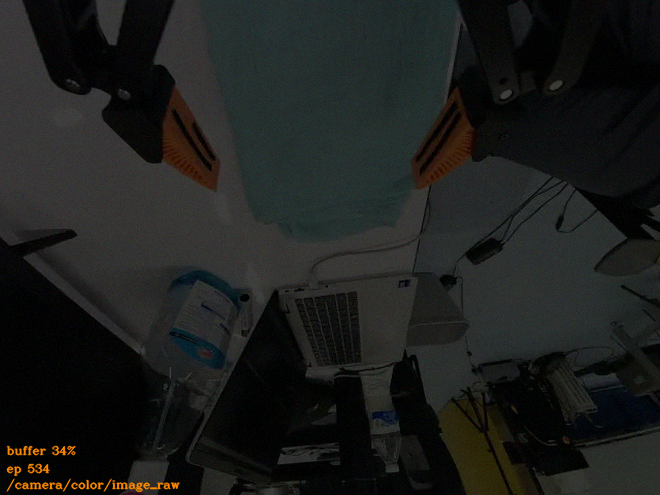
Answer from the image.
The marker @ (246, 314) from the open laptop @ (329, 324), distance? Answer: 0.149 m.
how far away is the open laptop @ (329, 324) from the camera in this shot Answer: 0.456 m.
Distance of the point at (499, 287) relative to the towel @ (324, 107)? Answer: 2.055 m.
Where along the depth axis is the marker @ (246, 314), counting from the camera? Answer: 0.424 m.
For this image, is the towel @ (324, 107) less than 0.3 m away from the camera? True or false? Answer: True.
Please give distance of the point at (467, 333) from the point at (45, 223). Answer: 2.671 m.
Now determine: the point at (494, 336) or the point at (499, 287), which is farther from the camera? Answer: The point at (494, 336).
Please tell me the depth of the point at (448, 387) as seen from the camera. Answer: 3.130 m.
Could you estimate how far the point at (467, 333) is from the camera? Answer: 2.196 m.
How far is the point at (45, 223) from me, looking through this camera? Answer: 0.297 m.
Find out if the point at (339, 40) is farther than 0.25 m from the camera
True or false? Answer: False.
